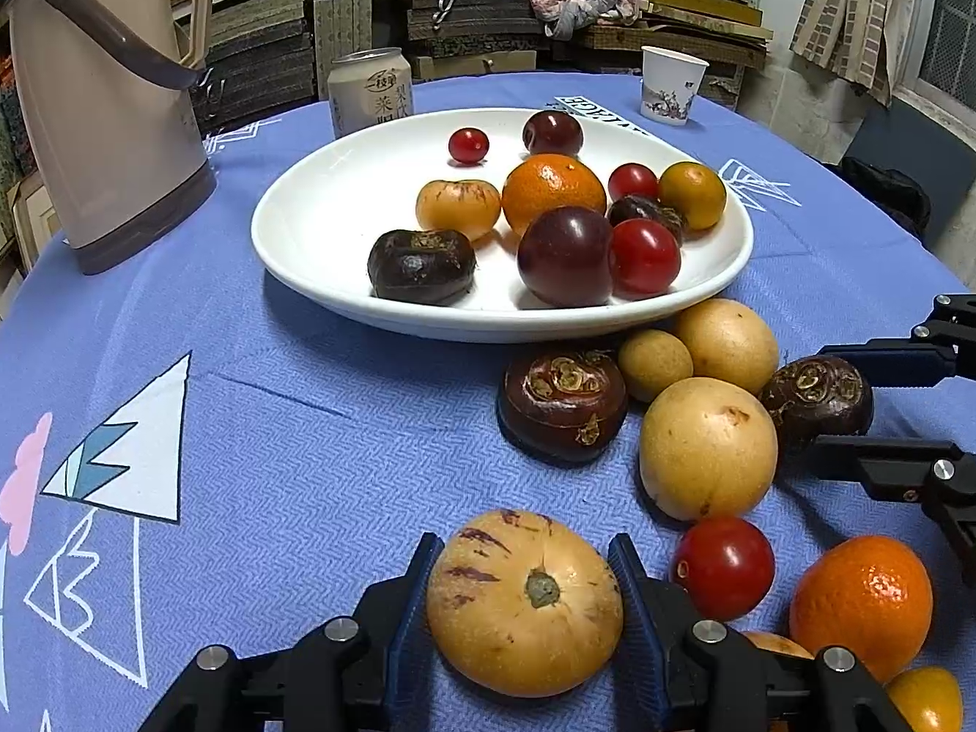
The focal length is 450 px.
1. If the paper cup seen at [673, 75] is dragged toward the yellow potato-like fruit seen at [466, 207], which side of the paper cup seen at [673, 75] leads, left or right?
left
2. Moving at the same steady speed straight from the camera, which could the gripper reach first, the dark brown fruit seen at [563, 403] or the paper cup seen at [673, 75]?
the dark brown fruit
